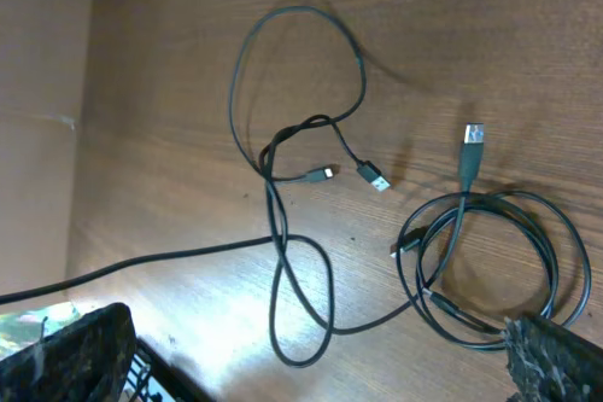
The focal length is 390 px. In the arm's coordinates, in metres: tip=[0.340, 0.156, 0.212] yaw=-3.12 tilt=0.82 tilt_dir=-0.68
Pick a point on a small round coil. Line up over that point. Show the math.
Small round coil: pixel (580, 268)
Going straight down, the gripper lands at: (533, 253)
Offset right in the picture ≈ 0.027 m
Offset up in the picture ≈ -0.008 m
Picture right, in the arm's axes = (cos(yaw), sin(yaw)) = (cos(-3.12), sin(-3.12)) = (-1.000, -0.022)
Picture up, in the arm's axes = (-sin(yaw), cos(yaw)) = (0.022, -1.000)
Move = offset right · picture right + offset up · picture up = 0.027 · (-1.000, -0.022) + (-0.008) · (0.022, -1.000) = (-0.027, 0.007) m
New position = tip + move = (0.340, 0.156) + (-0.027, 0.007) = (0.313, 0.163) m
Length of the move = √((-0.027)² + 0.007²) = 0.028 m
Lined up already (within 0.02 m)? 0.028 ≥ 0.02, so no
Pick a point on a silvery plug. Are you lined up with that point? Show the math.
Silvery plug: pixel (472, 137)
Going straight down, the gripper lands at: (533, 253)
Offset right in the picture ≈ -0.034 m
Offset up in the picture ≈ 0.081 m
Picture right, in the arm's axes = (cos(yaw), sin(yaw)) = (cos(-3.12), sin(-3.12)) = (-1.000, -0.022)
Picture up, in the arm's axes = (-sin(yaw), cos(yaw)) = (0.022, -1.000)
Move = offset right · picture right + offset up · picture up = -0.034 · (-1.000, -0.022) + 0.081 · (0.022, -1.000) = (0.036, -0.080) m
New position = tip + move = (0.340, 0.156) + (0.036, -0.080) = (0.376, 0.076) m
Length of the move = √(0.036² + (-0.080)²) = 0.088 m
Lined up (within 0.02 m)? 0.088 ≥ 0.02, so no
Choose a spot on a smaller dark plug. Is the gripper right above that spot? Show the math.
Smaller dark plug: pixel (374, 179)
Going straight down, the gripper lands at: (533, 253)
Offset right in the picture ≈ -0.126 m
Offset up in the picture ≈ 0.056 m
Picture right, in the arm's axes = (cos(yaw), sin(yaw)) = (cos(-3.12), sin(-3.12)) = (-1.000, -0.022)
Picture up, in the arm's axes = (-sin(yaw), cos(yaw)) = (0.022, -1.000)
Move = offset right · picture right + offset up · picture up = -0.126 · (-1.000, -0.022) + 0.056 · (0.022, -1.000) = (0.127, -0.053) m
New position = tip + move = (0.340, 0.156) + (0.127, -0.053) = (0.467, 0.103) m
Length of the move = √(0.127² + (-0.053)²) = 0.138 m
Lined up (within 0.02 m)? 0.138 ≥ 0.02, so no
